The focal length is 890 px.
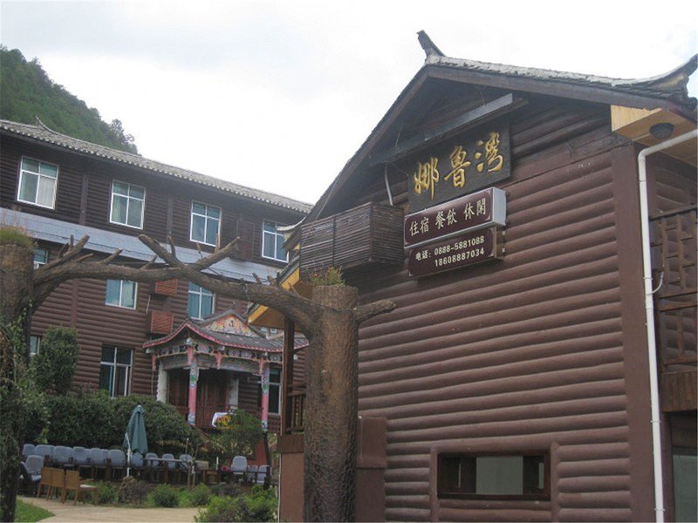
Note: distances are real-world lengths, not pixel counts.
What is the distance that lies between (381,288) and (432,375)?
1.73 m

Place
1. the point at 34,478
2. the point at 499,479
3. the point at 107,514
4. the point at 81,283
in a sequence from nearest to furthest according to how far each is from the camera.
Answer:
the point at 499,479 → the point at 107,514 → the point at 34,478 → the point at 81,283

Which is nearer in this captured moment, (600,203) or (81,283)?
(600,203)

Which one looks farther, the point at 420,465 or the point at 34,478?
the point at 34,478

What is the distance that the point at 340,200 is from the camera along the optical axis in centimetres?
1395

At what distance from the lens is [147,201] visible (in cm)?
3081

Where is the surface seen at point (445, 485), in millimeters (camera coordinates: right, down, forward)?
(1223, 2849, 11289)

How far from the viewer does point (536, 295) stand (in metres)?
10.4

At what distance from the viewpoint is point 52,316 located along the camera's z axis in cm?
2802

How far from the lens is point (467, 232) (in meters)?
11.4

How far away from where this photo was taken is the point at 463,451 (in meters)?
10.9

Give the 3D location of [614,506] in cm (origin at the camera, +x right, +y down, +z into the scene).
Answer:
(269, 248, 900)

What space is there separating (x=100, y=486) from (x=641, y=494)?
39.3ft

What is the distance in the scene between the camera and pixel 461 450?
11.0 meters

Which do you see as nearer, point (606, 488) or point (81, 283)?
point (606, 488)

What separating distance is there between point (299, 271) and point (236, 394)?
18.7m

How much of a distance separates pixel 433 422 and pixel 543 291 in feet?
7.93

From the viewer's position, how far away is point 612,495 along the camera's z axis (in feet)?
29.7

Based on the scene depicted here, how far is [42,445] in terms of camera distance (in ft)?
67.2

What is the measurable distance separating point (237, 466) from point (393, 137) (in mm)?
12206

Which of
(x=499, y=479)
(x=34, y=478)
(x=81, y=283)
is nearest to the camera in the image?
(x=499, y=479)

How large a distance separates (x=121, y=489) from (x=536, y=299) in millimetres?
10542

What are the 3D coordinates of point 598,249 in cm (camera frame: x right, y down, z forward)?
(272, -13, 973)
